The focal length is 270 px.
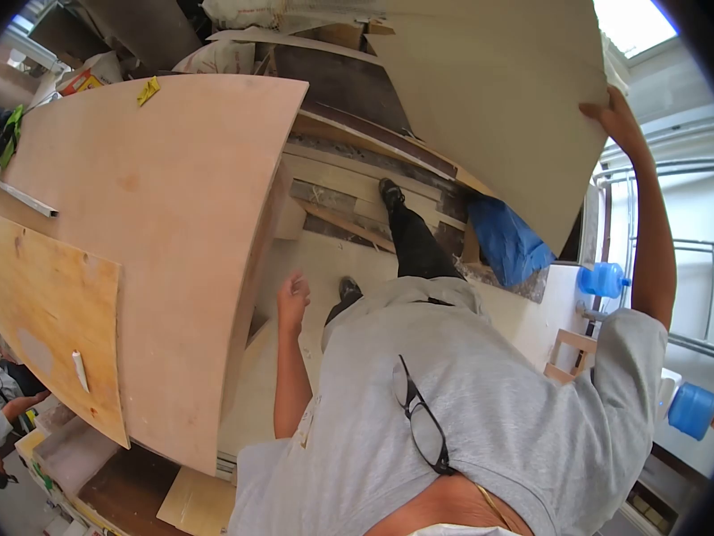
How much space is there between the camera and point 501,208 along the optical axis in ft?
4.03

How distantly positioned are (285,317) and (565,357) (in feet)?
7.41

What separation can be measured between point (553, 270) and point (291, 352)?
6.014 feet

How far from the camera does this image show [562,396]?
0.18 metres

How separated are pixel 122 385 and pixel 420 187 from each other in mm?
1629

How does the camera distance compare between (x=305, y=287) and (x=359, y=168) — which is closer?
(x=305, y=287)

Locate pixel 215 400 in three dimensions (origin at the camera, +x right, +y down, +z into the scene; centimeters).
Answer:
(-37.9, 35.4, 60.2)

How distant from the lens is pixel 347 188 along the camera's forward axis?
1.42 meters

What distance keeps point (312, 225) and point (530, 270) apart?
1.13 meters

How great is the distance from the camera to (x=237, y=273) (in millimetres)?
598

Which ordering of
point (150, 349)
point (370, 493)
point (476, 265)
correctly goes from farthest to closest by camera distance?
point (476, 265), point (150, 349), point (370, 493)

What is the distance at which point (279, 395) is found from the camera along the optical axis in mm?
458

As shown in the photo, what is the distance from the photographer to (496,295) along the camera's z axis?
157.5 cm

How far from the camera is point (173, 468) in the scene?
1.20 m

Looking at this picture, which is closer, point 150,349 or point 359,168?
point 150,349

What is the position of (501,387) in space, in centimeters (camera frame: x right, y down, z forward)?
(13.6, 10.9, 21.1)

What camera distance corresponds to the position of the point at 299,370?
1.714 feet

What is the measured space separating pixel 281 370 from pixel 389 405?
0.33 m

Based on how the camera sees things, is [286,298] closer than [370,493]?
No

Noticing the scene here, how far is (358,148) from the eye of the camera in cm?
140.5

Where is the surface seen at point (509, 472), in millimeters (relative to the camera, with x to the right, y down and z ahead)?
(108, 137, 126)

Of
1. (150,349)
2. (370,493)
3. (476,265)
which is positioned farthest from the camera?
(476,265)

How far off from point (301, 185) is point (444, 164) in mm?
750
